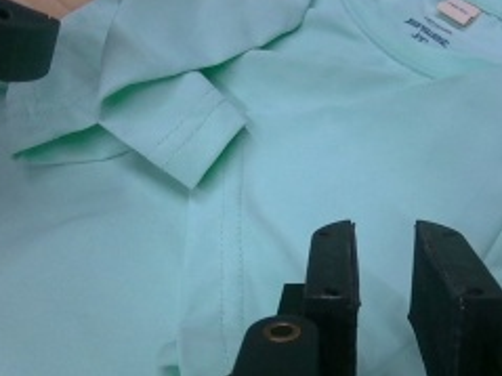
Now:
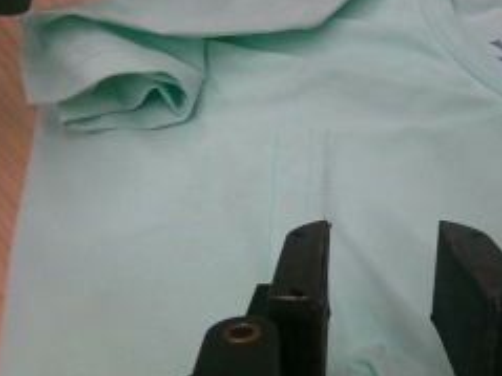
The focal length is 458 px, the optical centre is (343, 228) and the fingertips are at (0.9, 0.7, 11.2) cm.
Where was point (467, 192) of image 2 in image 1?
[384, 165]
